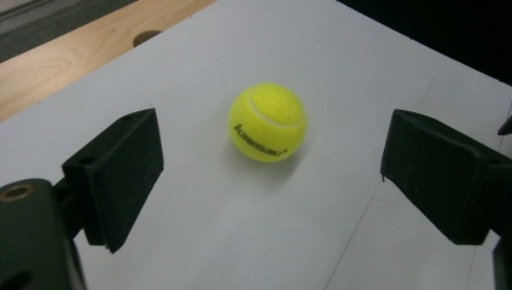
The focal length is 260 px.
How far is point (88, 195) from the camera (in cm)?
6.5
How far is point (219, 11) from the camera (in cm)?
35.8
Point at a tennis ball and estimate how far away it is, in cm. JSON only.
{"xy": [267, 112], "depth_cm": 19.4}
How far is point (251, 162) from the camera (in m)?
0.240
